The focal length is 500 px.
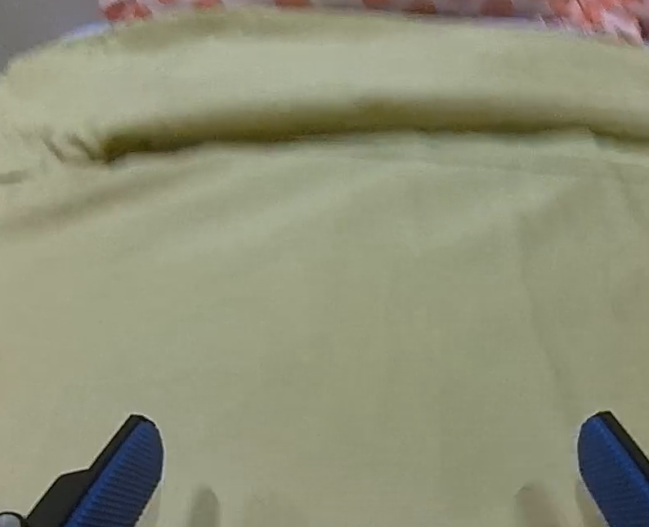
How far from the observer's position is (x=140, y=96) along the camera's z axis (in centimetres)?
31.3

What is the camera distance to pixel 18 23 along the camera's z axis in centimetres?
58.4

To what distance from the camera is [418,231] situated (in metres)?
0.199

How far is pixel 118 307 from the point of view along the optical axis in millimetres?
181

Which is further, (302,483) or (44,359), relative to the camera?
(44,359)

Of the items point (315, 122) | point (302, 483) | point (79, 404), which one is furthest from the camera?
point (315, 122)

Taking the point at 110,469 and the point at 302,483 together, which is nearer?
the point at 110,469

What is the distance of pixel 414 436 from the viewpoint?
0.136 m

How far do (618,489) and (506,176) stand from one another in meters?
0.168

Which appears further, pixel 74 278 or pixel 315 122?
pixel 315 122

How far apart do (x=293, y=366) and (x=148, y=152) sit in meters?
0.163

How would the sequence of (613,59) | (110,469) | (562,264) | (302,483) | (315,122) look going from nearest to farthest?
(110,469) < (302,483) < (562,264) < (315,122) < (613,59)

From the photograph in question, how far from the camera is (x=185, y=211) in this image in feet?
0.719

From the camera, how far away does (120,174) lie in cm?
24.2

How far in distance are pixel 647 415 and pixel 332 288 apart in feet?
0.384

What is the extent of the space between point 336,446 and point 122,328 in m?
0.091

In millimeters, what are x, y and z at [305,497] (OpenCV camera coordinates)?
(-6, 63, 126)

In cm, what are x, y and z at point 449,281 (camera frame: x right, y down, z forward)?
(4.5, 0.6, 17.7)

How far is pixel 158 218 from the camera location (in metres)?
0.217

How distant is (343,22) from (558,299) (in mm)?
307

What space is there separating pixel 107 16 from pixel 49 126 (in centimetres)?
24.6

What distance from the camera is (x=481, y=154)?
23.5cm

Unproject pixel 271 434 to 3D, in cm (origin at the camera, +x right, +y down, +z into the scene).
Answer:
(-1.6, 5.0, 14.1)
